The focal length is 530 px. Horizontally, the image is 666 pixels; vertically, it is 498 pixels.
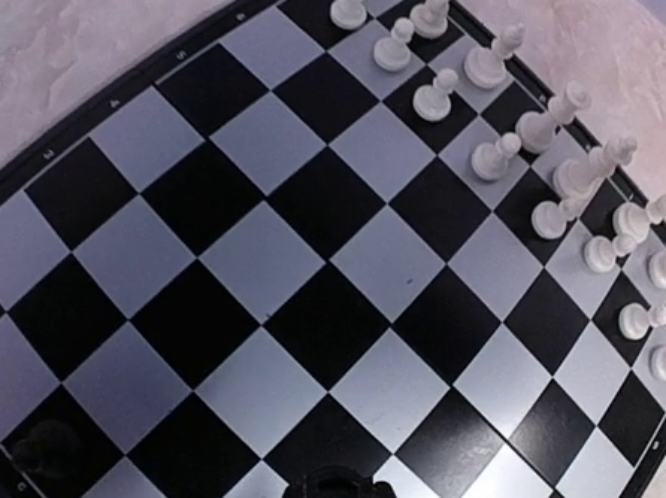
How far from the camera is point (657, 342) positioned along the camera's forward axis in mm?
207

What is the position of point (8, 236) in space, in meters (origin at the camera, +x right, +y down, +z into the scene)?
(-0.114, -0.004, 0.162)

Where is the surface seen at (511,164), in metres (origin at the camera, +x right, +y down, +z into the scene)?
(0.075, -0.035, 0.213)

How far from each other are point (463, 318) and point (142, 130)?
13.7cm

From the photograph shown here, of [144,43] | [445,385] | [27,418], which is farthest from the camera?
[144,43]

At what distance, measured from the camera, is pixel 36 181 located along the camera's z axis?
0.170 metres

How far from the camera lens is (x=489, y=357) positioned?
18.8cm

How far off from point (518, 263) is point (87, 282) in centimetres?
16.1

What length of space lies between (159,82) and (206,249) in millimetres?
70

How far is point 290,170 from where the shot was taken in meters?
0.191

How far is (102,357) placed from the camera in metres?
0.159

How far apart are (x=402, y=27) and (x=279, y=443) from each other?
15.9cm

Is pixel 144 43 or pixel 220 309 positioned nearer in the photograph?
pixel 220 309

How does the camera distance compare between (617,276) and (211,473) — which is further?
(617,276)

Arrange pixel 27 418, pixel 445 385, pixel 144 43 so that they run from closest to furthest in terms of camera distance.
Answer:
pixel 27 418 < pixel 445 385 < pixel 144 43

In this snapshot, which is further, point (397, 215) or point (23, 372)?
point (397, 215)

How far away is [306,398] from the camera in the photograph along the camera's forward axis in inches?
6.70

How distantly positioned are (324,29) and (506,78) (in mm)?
86

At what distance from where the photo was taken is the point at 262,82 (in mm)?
199

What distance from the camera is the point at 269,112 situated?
19.6cm

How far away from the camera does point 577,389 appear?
0.192m

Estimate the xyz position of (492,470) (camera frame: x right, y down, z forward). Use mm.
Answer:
(58, 82, 177)

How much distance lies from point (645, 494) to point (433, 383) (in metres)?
0.138
